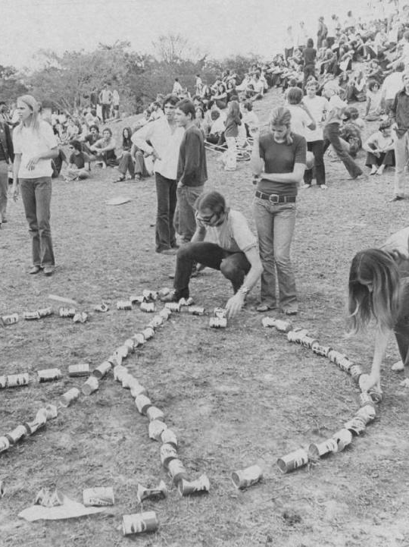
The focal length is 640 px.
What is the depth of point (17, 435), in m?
4.496
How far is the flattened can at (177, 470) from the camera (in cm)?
399.6
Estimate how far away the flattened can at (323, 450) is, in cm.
424.2
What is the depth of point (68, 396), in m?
5.141
